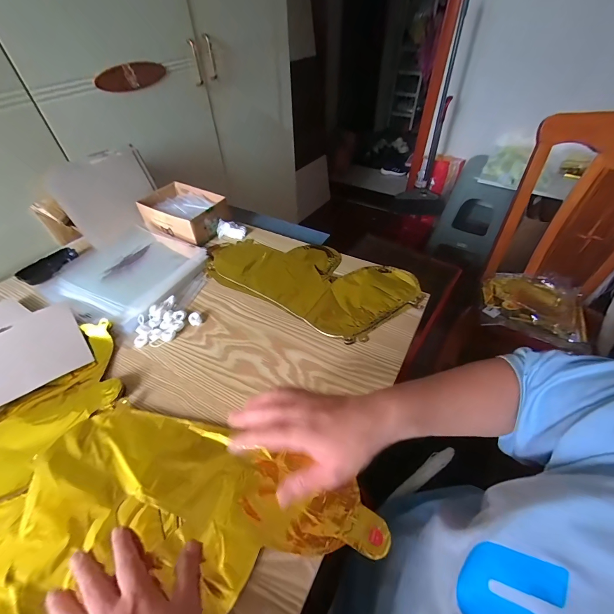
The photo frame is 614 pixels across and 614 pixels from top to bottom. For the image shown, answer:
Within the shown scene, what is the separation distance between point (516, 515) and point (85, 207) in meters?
0.88

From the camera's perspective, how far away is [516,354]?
0.36 m

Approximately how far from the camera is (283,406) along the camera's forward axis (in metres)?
0.30

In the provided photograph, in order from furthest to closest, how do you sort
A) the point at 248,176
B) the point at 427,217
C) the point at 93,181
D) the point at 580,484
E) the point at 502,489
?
the point at 427,217 → the point at 248,176 → the point at 93,181 → the point at 502,489 → the point at 580,484

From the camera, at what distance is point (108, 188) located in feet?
2.33

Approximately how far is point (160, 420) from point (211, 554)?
0.558ft

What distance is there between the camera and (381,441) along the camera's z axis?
0.28 m

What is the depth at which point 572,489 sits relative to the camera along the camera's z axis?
208 millimetres

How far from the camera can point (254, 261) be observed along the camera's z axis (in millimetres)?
658

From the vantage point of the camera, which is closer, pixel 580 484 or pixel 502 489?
pixel 580 484

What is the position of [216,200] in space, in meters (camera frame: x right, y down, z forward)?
(-0.223, -0.264, 0.730)

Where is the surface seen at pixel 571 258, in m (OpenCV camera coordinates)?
(0.821, -0.152, 0.921)

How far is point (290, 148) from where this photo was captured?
62.70 inches

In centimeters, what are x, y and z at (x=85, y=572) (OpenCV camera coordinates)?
(-21.5, 25.9, 28.9)

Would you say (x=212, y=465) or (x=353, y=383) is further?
(x=353, y=383)

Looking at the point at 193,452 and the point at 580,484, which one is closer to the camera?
the point at 580,484

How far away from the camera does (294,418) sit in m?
0.29

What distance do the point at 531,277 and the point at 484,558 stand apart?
39.30 inches

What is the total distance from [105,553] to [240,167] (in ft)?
3.91

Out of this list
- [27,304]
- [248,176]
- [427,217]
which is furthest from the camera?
[427,217]

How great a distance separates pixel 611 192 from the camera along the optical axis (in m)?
0.83

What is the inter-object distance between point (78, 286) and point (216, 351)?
32.6 cm

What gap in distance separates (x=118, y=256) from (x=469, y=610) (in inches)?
29.48
